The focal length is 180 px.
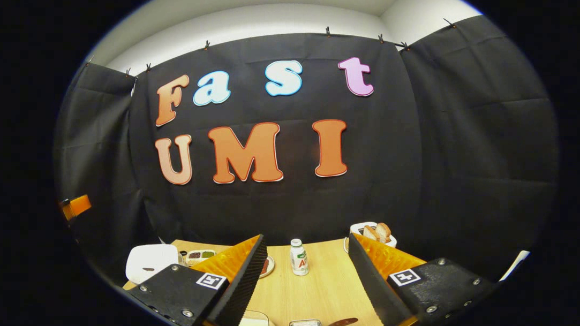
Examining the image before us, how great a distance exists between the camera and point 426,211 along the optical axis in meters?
0.687

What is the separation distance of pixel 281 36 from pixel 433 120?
3.367 ft

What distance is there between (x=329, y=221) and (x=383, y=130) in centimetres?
60.3

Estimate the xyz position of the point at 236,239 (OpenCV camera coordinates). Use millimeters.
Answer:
(-306, 478, 845)

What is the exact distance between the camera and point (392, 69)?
0.770m

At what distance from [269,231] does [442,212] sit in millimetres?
911

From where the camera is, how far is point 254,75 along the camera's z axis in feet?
2.520

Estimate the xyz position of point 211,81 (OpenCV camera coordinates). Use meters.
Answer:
(-0.442, -0.499, 0.776)

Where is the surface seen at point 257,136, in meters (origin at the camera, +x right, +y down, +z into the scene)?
(-0.149, -0.136, 0.778)

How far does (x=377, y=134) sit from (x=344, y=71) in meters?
0.423

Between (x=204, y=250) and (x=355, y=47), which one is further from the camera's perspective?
(x=355, y=47)

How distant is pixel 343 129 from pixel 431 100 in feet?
1.864

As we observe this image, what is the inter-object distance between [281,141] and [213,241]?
77.6cm

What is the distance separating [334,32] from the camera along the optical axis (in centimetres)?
83.3

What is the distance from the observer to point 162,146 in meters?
0.815

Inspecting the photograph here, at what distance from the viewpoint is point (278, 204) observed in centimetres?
80.8

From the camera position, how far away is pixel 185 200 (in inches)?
33.24

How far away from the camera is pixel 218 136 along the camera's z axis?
78.4 cm

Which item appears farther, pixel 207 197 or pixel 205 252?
pixel 207 197

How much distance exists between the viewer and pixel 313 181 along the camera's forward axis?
2.607 ft
